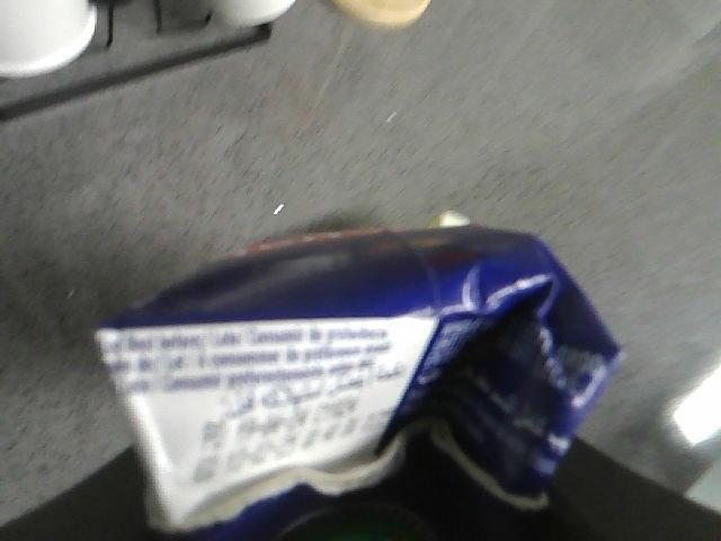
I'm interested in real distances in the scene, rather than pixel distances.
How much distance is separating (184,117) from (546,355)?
41.6 cm

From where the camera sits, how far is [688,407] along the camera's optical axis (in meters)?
0.454

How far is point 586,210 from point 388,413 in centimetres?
47.2

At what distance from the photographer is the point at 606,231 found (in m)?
0.493

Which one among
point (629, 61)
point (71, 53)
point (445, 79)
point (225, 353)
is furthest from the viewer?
point (629, 61)

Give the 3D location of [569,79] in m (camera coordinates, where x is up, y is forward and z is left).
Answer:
(0.164, 0.550, -0.206)

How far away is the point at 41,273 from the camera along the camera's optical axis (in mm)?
360

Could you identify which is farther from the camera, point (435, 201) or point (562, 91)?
point (562, 91)

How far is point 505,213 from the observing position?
47.1cm

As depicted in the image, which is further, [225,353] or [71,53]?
[71,53]

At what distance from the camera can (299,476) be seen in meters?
0.067

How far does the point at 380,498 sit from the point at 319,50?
0.467 meters

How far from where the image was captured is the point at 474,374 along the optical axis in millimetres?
73

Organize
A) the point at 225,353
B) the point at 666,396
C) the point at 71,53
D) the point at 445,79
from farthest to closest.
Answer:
the point at 445,79
the point at 666,396
the point at 71,53
the point at 225,353

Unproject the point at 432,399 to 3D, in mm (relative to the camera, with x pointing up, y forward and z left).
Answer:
(-21, 75, -10)

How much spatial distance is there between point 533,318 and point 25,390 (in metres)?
0.356

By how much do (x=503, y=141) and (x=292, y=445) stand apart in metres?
0.471

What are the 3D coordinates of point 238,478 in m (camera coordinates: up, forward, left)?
(-0.026, 0.063, 0.014)

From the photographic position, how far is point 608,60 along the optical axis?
57.5 cm

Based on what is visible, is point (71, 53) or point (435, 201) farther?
point (435, 201)

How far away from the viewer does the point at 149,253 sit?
0.386m

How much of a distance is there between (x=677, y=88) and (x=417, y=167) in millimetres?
324

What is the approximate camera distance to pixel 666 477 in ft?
1.405
